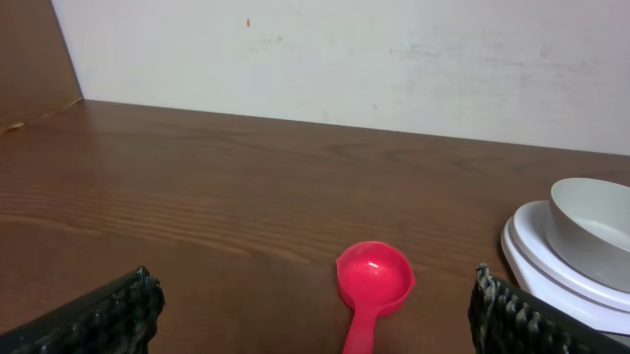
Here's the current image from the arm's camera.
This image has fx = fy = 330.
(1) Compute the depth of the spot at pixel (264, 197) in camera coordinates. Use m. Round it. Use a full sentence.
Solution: The range from the camera to the spot at pixel (264, 197) is 0.41 m.
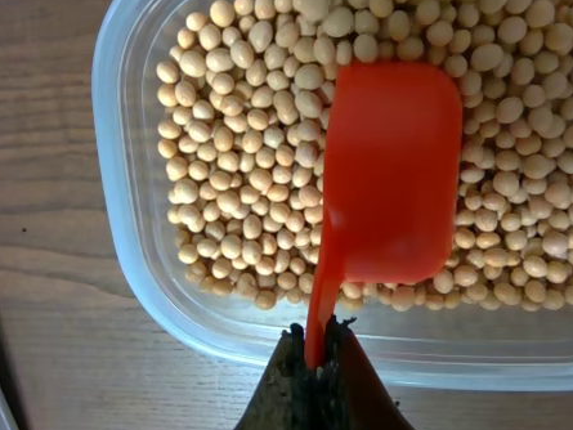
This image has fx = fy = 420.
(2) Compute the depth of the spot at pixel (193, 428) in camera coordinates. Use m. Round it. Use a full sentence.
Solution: The range from the camera to the spot at pixel (193, 428) is 0.23 m.
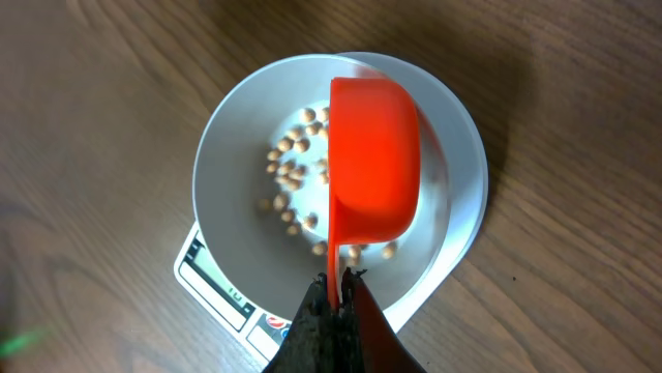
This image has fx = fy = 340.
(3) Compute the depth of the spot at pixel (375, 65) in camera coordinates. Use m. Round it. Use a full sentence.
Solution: The range from the camera to the spot at pixel (375, 65) is 0.18 m.
